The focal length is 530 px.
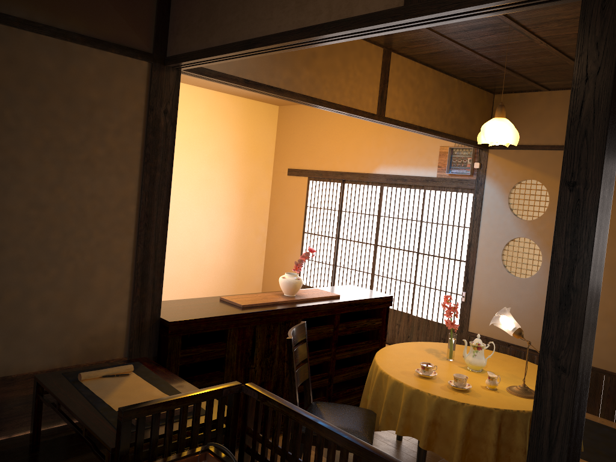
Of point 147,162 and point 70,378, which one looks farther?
point 147,162

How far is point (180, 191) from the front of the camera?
7.21m

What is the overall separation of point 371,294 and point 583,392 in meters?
3.15

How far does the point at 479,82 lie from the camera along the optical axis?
17.4ft

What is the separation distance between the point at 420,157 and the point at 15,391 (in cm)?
492

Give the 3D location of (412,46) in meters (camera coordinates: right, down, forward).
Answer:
(0.85, -1.36, 4.30)

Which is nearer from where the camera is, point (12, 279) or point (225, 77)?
point (12, 279)

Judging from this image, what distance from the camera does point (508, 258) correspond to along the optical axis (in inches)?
259

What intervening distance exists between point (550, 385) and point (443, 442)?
6.01ft

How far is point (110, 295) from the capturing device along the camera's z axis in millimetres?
2972

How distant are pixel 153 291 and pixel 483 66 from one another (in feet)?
11.1

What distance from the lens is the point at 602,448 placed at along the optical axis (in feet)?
13.9

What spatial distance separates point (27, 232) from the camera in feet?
8.66

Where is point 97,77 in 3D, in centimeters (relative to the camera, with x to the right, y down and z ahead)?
(-111, -72, 280)

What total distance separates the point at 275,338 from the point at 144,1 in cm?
230

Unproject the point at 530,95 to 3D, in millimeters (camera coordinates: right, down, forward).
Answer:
(2285, -1232, 5466)

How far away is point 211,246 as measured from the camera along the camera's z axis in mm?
7659

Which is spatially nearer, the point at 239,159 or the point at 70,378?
the point at 70,378

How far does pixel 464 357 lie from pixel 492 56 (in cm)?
242

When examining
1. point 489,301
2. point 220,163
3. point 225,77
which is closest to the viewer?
point 225,77

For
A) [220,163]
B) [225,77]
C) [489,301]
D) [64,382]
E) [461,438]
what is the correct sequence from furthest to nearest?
1. [220,163]
2. [489,301]
3. [225,77]
4. [461,438]
5. [64,382]

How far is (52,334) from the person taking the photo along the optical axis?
2.77 m

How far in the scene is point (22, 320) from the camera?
267cm
